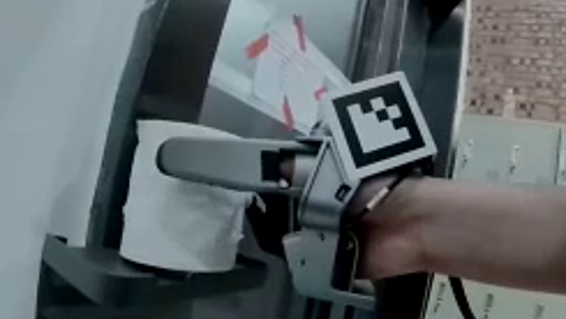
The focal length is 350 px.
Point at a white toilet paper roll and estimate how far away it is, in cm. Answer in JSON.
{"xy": [179, 225], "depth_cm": 23.1}
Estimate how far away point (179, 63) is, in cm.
30.3
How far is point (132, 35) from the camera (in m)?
0.291
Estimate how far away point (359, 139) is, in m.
0.225
